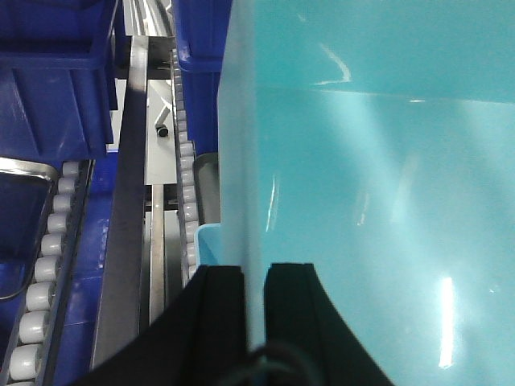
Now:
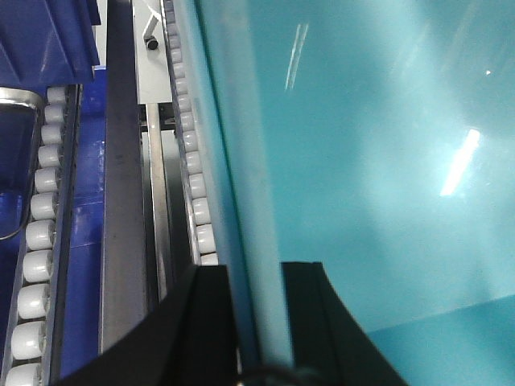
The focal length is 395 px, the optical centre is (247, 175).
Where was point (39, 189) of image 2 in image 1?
[44, 253]
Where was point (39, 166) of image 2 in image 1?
[47, 232]
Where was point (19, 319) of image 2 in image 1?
[10, 379]
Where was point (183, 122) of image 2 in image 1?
[185, 195]
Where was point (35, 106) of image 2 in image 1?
[49, 178]
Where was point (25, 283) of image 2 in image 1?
[19, 343]
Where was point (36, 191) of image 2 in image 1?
[41, 255]
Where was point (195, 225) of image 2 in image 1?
hidden
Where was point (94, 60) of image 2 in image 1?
[108, 139]
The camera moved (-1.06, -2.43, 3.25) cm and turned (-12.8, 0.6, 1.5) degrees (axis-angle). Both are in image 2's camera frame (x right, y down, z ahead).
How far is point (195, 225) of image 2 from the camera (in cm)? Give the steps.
Same point in image 1: hidden, so can't triangulate
Depth by eye ≈ 44.9 cm
